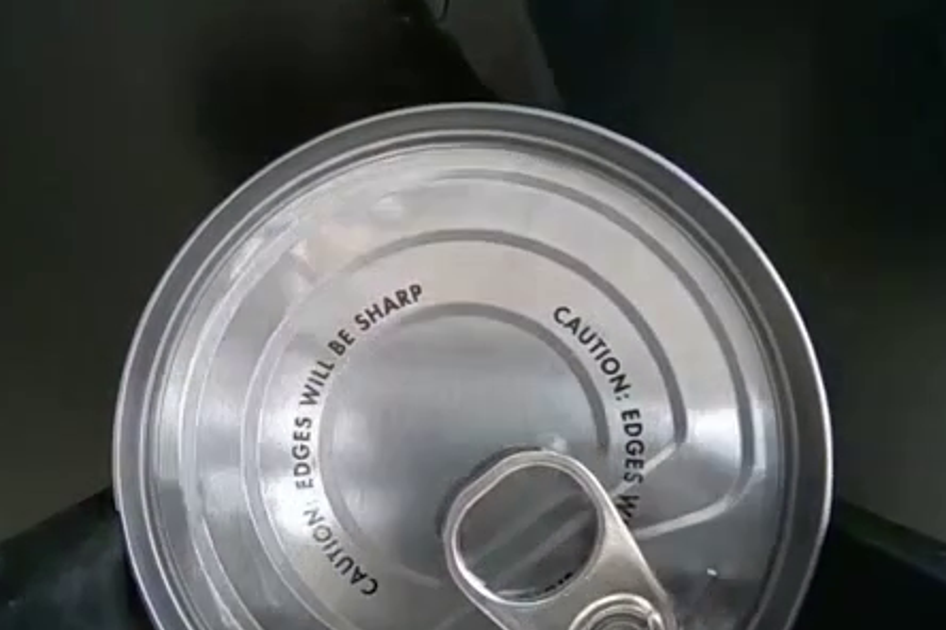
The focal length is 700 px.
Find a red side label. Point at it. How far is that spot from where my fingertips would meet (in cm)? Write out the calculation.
Where the fingertips would meet: at (471, 502), depth: about 10.9 cm
Red side label: at (361, 362), depth: about 8.5 cm
Ahead = object depth - fingertip depth = 8.5 - 10.9 = -2.4 cm
Right of the fingertips: about -1.6 cm
Down from the fingertips: about -2.1 cm
Total distance = sqrt(ahead^2 + right^2 + down^2) = sqrt((-2.4)^2 + (-1.6)^2 + (-2.1)^2) = 3.6 cm
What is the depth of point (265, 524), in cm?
8.6
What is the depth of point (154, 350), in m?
0.083
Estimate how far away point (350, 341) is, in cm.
8.5
